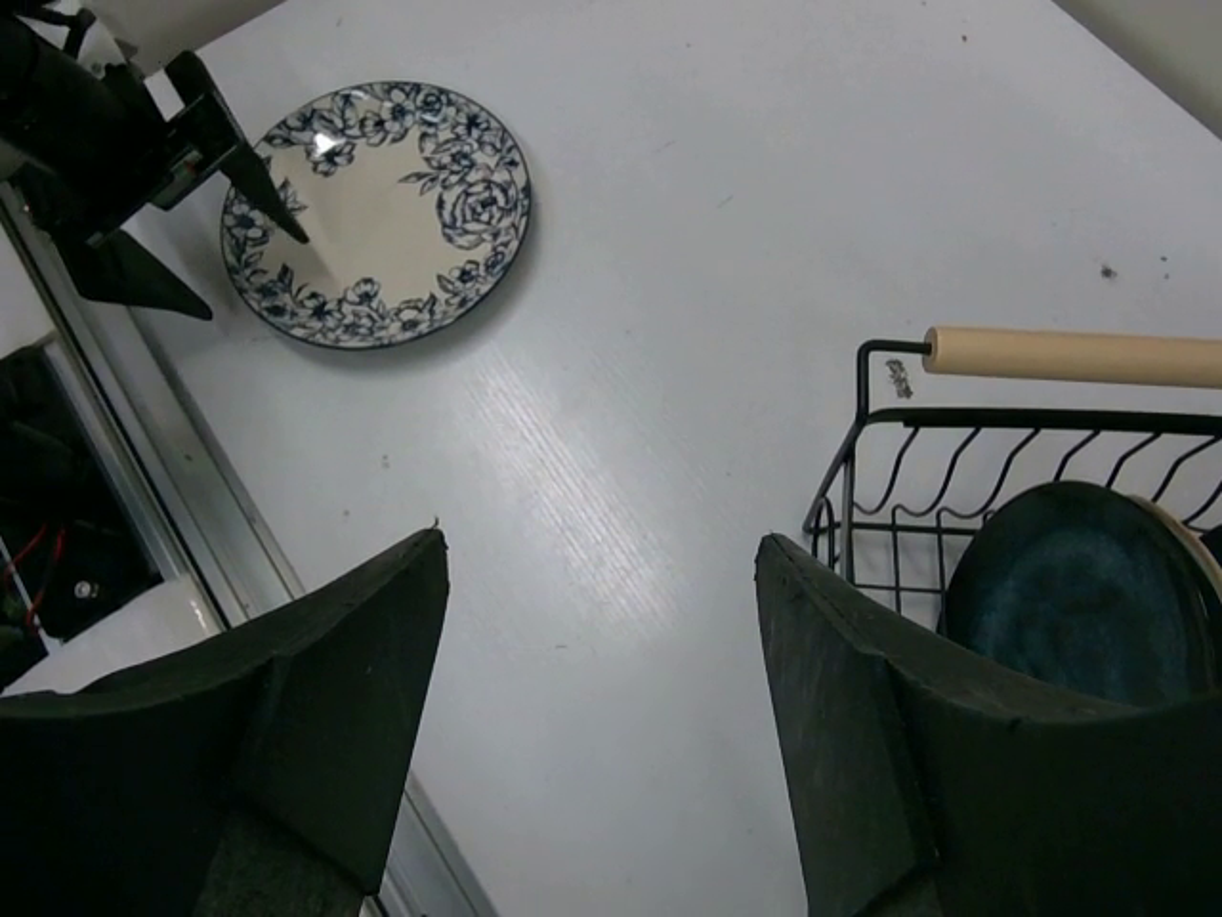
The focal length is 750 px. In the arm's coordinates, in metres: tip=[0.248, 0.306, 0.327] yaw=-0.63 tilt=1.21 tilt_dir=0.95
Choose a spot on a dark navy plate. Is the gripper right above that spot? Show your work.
Dark navy plate: at (1079, 593)
Going straight down, the gripper lands at: (641, 662)
Offset right in the picture ≈ 0.204 m
Offset up in the picture ≈ 0.022 m
Picture right, in the arm's axes = (cos(yaw), sin(yaw)) = (cos(-0.63), sin(-0.63)) = (0.808, -0.589)
Picture up, in the arm's axes = (-sin(yaw), cos(yaw)) = (0.589, 0.808)
Move = offset right · picture right + offset up · picture up = 0.204 · (0.808, -0.589) + 0.022 · (0.589, 0.808) = (0.178, -0.102) m
Target = tip + move = (0.248, 0.306) + (0.178, -0.102) = (0.426, 0.204) m
Distance to move = √(0.178² + (-0.102)²) = 0.205 m
Lined up (within 0.02 m)? 0.205 ≥ 0.02, so no
